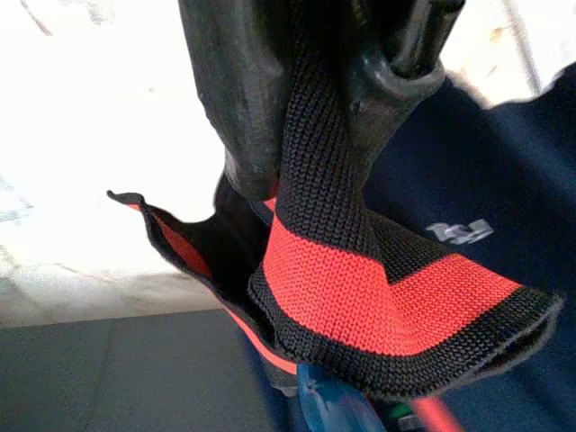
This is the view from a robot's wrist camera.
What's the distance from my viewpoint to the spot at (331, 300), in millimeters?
~64 millimeters
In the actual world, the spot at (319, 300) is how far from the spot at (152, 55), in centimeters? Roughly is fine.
~73 centimeters
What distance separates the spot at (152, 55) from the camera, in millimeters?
~663 millimeters
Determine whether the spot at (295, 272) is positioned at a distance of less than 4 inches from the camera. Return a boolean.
True
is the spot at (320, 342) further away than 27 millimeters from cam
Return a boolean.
True
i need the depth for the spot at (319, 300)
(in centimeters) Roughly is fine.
~6 centimeters
